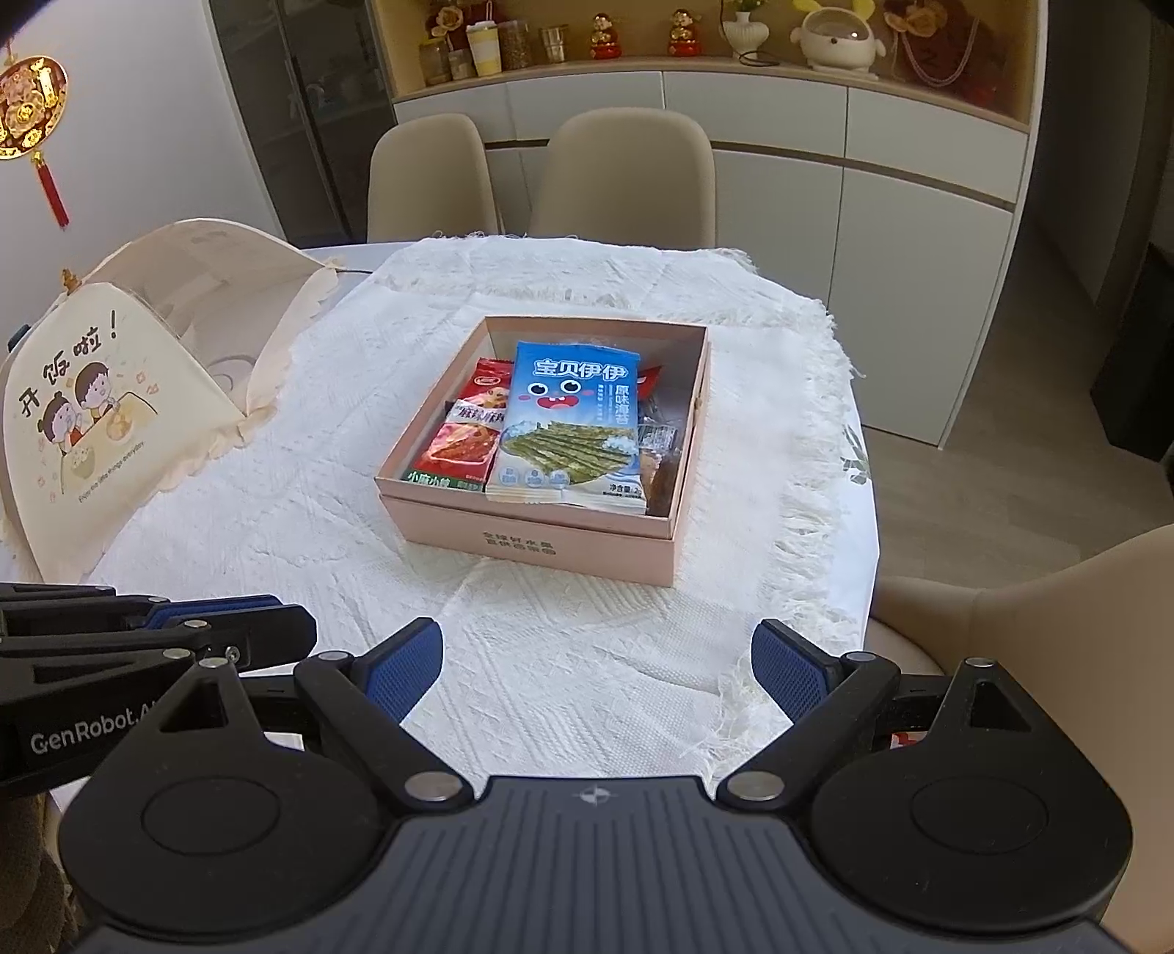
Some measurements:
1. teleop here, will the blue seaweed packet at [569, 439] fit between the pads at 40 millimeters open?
No.
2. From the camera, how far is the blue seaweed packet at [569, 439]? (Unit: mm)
324 millimeters.
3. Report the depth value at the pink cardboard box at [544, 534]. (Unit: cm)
32.3 centimeters.
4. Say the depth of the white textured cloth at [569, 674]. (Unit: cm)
30.4 centimeters.
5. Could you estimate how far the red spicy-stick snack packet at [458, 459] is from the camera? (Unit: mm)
357 millimeters.
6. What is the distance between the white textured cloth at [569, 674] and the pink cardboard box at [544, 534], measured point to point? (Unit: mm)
84 millimeters.
